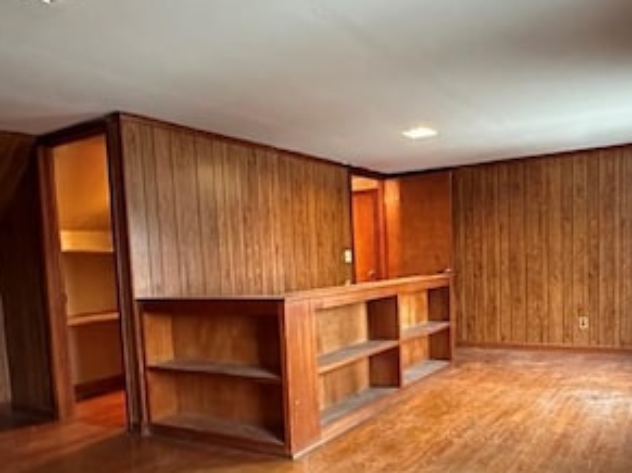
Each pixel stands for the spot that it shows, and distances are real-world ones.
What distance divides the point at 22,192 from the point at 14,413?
6.13ft

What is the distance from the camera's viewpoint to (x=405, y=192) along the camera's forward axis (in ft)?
25.1

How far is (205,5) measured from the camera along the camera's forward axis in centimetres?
250

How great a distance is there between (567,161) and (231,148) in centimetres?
382

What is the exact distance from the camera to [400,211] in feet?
25.2

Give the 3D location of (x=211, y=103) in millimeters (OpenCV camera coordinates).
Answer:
(-682, -863, 4013)

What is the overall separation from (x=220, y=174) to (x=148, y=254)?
3.63 feet

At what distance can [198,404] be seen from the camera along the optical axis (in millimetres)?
4118

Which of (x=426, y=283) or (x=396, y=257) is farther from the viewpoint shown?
(x=396, y=257)

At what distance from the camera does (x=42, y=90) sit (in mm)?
3519

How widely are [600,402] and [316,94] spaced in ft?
10.3

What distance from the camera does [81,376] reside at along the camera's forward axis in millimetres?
5462

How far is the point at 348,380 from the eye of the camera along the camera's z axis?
4.49 meters

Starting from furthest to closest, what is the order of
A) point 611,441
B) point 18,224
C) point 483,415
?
point 18,224, point 483,415, point 611,441

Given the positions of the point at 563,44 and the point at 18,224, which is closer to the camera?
the point at 563,44

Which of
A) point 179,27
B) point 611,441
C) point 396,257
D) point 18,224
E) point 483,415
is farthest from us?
point 396,257

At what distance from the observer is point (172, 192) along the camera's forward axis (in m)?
4.57

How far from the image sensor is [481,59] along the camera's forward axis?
10.6ft

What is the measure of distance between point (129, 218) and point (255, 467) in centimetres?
200

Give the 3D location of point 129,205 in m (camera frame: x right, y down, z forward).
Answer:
(-1.31, -0.19, 4.19)

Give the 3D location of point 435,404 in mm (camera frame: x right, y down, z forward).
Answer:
(954, 1347, 4371)

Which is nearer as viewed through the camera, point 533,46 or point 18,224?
point 533,46

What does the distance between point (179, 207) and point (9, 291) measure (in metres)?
1.72
